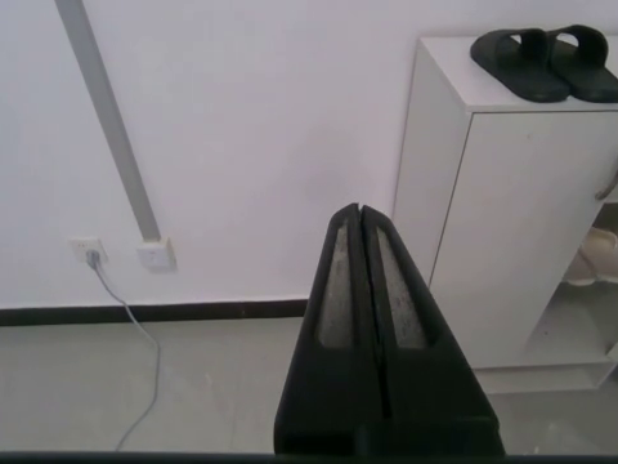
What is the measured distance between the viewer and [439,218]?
0.68 meters

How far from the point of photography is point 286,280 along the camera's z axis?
1174 millimetres

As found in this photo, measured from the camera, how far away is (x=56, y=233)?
1041mm

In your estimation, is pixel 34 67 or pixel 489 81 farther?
pixel 34 67

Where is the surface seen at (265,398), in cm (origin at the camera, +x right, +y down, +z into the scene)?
(-11.3, 43.2, 108.5)

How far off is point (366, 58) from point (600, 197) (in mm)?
475

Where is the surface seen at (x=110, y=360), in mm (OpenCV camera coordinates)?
(-548, 353, 1165)

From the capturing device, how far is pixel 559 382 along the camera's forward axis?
1.10 m

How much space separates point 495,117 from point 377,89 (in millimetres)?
336

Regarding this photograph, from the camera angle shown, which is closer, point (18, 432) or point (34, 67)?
point (34, 67)

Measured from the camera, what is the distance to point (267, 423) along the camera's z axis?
1039 mm

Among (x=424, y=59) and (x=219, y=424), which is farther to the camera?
(x=219, y=424)

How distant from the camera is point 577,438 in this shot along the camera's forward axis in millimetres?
1016

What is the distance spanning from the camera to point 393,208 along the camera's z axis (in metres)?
1.02

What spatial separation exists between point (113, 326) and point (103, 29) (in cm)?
82.3

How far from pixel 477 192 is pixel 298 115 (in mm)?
408

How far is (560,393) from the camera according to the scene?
109.3 centimetres

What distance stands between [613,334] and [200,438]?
40.45 inches

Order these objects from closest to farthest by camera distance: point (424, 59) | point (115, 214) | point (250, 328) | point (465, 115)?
point (465, 115), point (424, 59), point (115, 214), point (250, 328)

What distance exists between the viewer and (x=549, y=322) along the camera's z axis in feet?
3.51

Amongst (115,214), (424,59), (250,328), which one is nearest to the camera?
(424,59)

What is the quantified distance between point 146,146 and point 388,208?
0.56m

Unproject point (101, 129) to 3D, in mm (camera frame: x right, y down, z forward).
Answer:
(-423, -208, 870)
